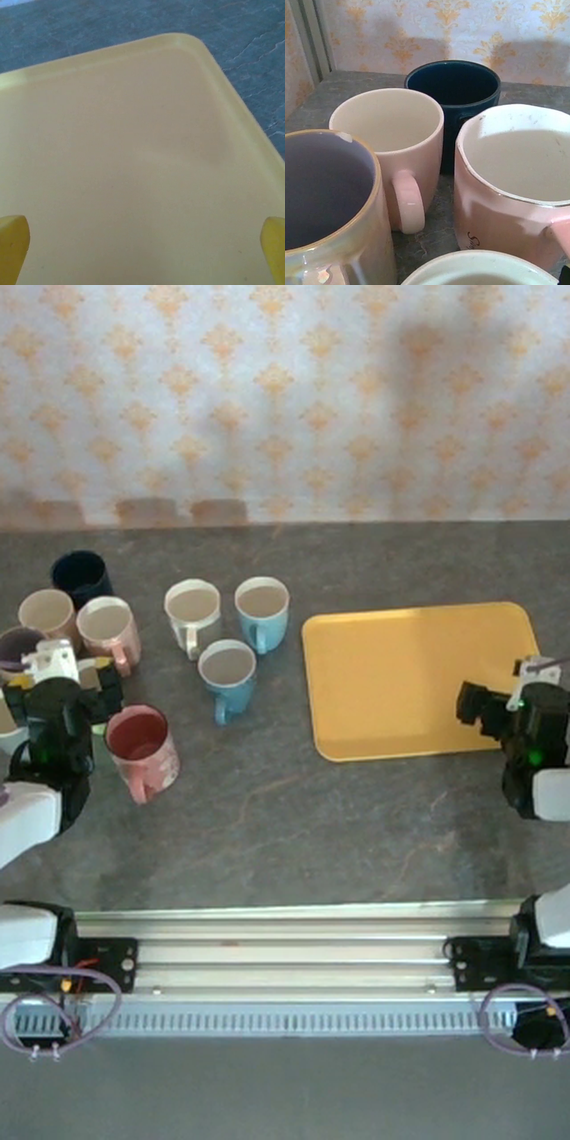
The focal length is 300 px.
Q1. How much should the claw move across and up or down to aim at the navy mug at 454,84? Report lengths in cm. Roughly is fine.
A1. 4 cm to the right, 2 cm up

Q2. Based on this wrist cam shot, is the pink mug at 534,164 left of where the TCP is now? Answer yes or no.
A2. no

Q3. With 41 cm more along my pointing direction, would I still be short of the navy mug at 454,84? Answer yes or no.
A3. no

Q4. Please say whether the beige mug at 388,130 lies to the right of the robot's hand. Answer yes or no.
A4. no

